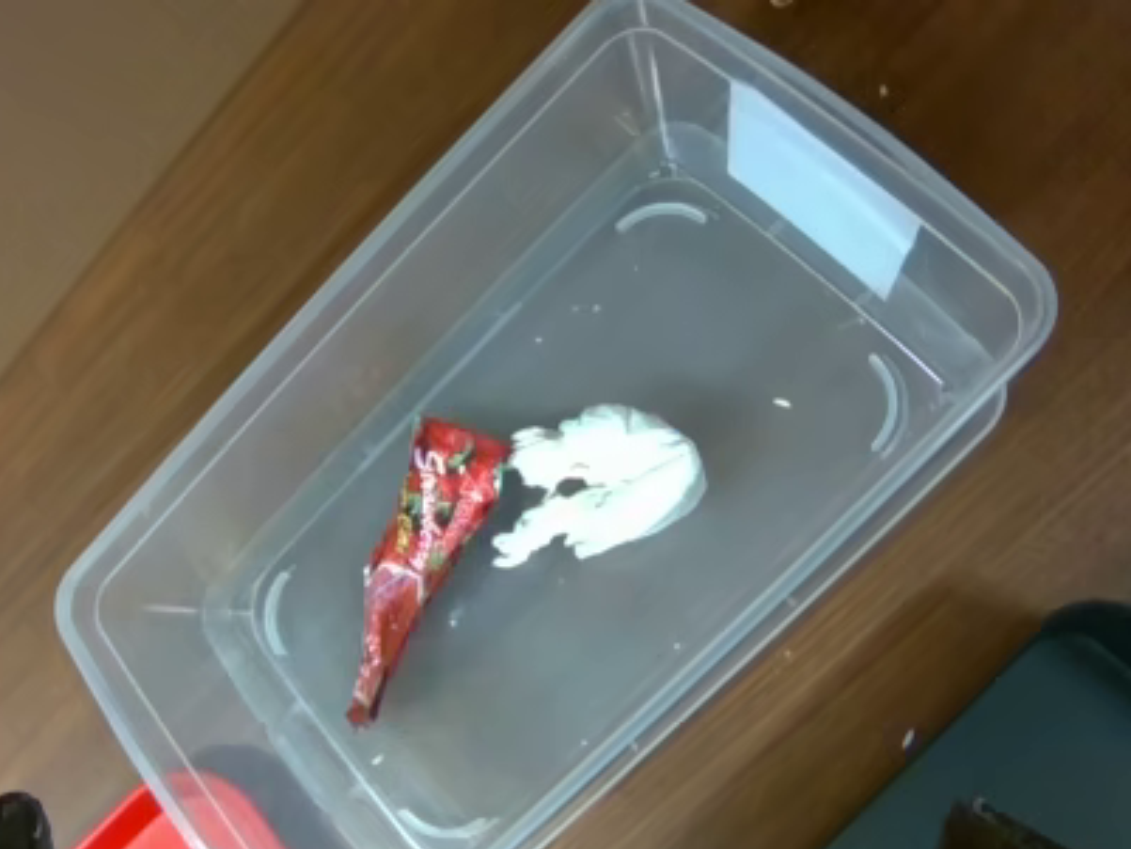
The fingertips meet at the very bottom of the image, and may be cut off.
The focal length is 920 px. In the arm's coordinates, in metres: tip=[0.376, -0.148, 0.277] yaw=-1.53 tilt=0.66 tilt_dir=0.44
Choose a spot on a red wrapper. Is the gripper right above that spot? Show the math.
Red wrapper: at (458, 455)
Spot straight below the gripper: (702, 712)
Error right in the picture ≈ -0.095 m
Error up in the picture ≈ 0.106 m
Picture right, in the arm's axes = (cos(yaw), sin(yaw)) = (cos(-1.53), sin(-1.53)) = (0.041, -0.999)
Picture up, in the arm's axes = (-sin(yaw), cos(yaw)) = (0.999, 0.041)
Move = error right × picture right + error up × picture up = -0.095 × (0.041, -0.999) + 0.106 × (0.999, 0.041) = (0.102, 0.099) m
Target = tip + move = (0.376, -0.148) + (0.102, 0.099) = (0.478, -0.049) m
Distance to move = √(0.102² + 0.099²) = 0.142 m
Lined up (within 0.02 m)? 0.142 ≥ 0.02, so no
